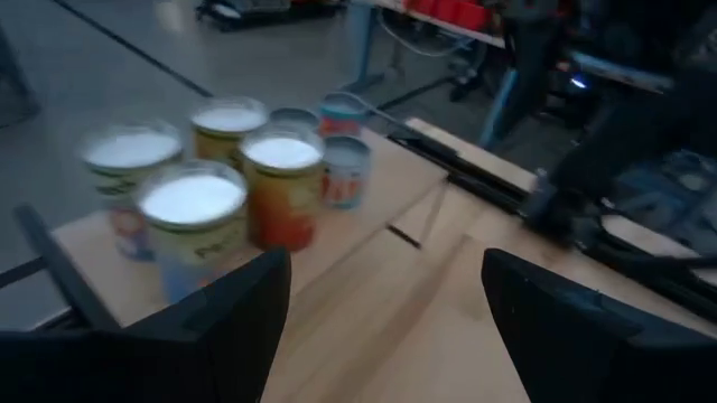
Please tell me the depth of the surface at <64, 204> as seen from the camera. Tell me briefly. The surface at <64, 204> sits about 161 cm away.
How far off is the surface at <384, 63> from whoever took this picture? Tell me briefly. About 351 cm.
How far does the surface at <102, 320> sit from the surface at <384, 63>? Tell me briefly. I'd say 360 cm.
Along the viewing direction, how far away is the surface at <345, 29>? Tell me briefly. The camera is 427 cm from the surface at <345, 29>.
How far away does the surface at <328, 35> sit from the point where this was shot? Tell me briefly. I'd say 403 cm.
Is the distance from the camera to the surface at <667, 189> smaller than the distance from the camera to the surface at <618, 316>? no
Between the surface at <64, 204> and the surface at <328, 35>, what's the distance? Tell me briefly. That's roughly 322 cm.
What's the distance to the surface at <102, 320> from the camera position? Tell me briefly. 24 cm or so.
